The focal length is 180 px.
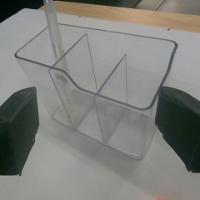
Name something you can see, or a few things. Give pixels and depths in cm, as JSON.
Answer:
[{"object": "thin pale stick", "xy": [52, 25], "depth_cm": 18.0}]

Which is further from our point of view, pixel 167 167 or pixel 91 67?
pixel 91 67

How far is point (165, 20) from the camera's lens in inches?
15.57

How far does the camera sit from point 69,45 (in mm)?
193

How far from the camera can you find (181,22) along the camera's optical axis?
0.381m

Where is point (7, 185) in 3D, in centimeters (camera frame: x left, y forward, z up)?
(9.7, 18.3, -9.0)

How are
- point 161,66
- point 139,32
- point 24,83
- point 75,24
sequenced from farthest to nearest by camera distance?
point 75,24 > point 139,32 > point 24,83 > point 161,66

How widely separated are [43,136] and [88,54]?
11.2cm

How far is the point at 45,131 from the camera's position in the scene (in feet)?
0.729

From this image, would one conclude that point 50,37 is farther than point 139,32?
No

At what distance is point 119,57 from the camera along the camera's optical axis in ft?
0.581

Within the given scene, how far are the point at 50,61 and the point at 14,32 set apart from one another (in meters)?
0.285

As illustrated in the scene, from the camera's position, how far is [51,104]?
196mm

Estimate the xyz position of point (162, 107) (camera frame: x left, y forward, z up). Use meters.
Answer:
(-0.032, 0.098, -0.004)

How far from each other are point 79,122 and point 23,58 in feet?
0.283

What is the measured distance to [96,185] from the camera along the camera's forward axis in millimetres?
176

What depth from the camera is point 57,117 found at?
220 millimetres
